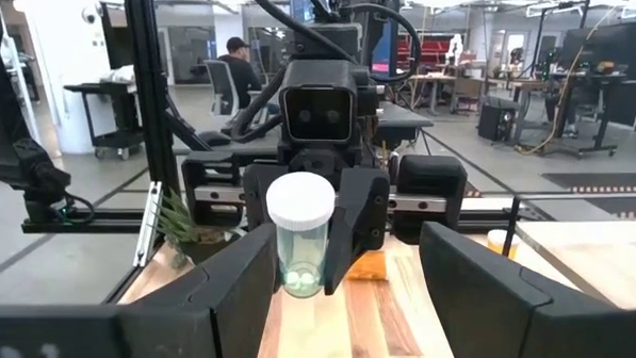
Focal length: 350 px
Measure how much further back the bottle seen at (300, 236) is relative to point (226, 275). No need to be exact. 7 centimeters
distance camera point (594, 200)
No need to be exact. 293 centimeters
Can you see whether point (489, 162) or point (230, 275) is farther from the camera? Point (489, 162)
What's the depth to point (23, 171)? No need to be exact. 60 centimeters
